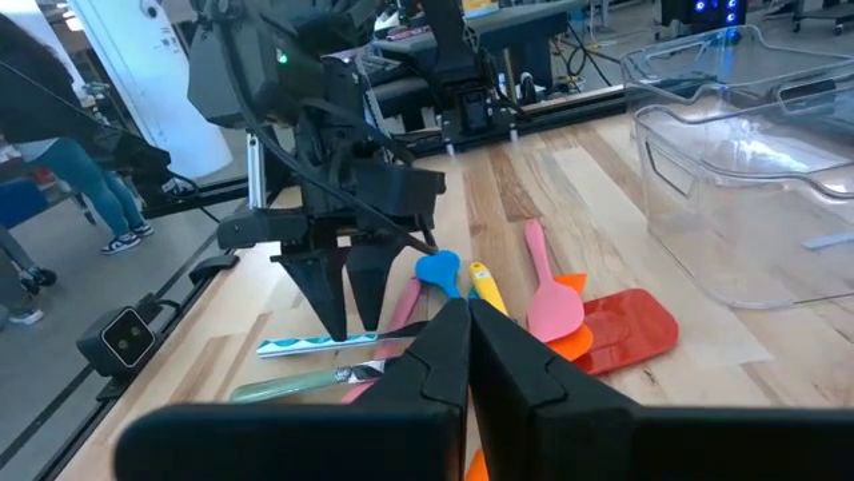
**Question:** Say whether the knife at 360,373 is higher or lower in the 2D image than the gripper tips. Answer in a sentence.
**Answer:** The knife at 360,373 is lower in the 2D image.

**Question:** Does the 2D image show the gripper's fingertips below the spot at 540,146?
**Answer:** Yes.

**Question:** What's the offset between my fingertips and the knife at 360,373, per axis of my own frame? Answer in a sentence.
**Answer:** Move the gripper 6.2 cm left, 14.4 cm down and 16.9 cm forward.

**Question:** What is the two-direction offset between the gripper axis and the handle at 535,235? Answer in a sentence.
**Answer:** Aligning the claw with the handle at 535,235 in gripper coordinates takes 9.4 cm right and 8.7 cm down.

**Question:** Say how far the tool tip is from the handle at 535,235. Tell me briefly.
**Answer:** Approximately 33.7 cm.

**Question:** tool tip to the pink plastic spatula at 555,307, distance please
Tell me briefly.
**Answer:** approx 21.0 cm

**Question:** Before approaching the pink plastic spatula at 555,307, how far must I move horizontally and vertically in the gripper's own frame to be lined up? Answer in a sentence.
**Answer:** Aligning the claw with the pink plastic spatula at 555,307 in the tool frame takes 7.7 cm right and 9.2 cm down.

